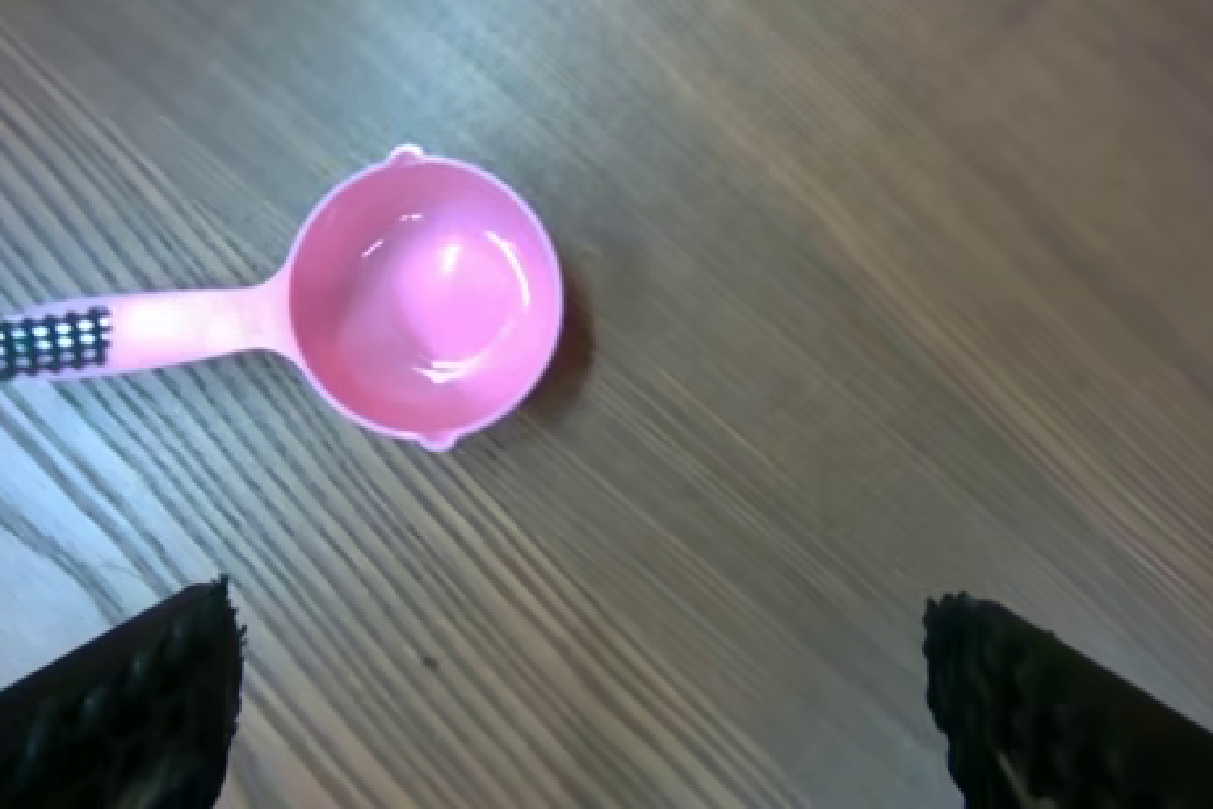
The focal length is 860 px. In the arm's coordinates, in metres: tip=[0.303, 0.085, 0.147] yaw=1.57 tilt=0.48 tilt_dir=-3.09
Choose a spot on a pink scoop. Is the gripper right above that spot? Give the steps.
Pink scoop: at (405, 308)
Spot straight below the gripper: (612, 462)
Offset right in the image ≈ -0.063 m
Offset up in the image ≈ 0.045 m
Image right, in the arm's axes = (cos(yaw), sin(yaw)) = (cos(1.57), sin(1.57)) = (0.001, 1.000)
Image up, in the arm's axes = (-sin(yaw), cos(yaw)) = (-1.000, 0.001)
Move = offset right * image right + offset up * image up = -0.063 * (0.001, 1.000) + 0.045 * (-1.000, 0.001) = (-0.045, -0.063) m
Target = tip + move = (0.303, 0.085) + (-0.045, -0.063) = (0.258, 0.022) m
Distance to move = sqrt((-0.045)^2 + (-0.063)^2) = 0.077 m
Lined up (within 0.02 m)? 0.077 >= 0.02, so no
